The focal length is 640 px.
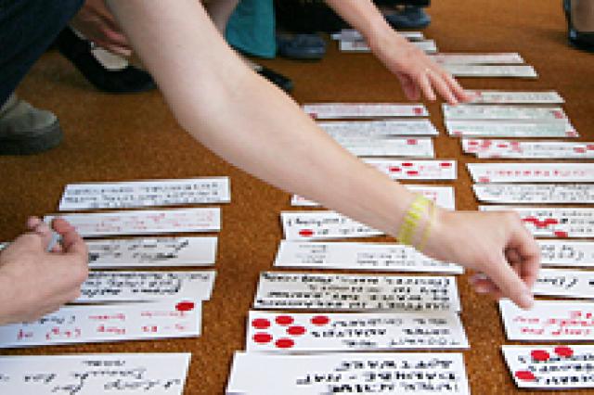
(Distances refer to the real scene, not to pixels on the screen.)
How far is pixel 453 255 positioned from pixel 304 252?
0.32m

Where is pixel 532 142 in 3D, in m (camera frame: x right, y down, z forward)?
(0.49, -0.11, 1.32)

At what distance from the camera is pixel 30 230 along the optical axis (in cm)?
90

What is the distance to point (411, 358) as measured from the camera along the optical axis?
770mm

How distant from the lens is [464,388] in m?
0.73

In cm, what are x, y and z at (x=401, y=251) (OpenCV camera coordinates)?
(16, 8, 98)

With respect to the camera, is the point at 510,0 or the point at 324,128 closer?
the point at 324,128

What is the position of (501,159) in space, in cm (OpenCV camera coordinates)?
(40, -8, 126)

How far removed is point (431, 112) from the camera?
1479mm

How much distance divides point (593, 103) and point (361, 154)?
0.65 m

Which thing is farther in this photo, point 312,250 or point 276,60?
point 276,60

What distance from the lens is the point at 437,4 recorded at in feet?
7.63

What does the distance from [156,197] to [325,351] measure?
497mm

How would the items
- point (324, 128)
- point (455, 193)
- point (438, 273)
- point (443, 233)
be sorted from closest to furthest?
point (443, 233) → point (438, 273) → point (455, 193) → point (324, 128)

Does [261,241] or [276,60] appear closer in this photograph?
[261,241]

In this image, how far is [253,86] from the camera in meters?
0.67

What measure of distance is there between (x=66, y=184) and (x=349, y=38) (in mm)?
1091

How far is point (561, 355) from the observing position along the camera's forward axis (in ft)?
2.55

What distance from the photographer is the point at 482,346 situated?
80 cm

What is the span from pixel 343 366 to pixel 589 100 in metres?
1.11

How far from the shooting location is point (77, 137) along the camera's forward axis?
139 cm

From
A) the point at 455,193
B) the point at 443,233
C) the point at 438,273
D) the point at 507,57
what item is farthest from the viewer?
the point at 507,57

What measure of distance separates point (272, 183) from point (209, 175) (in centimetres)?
55
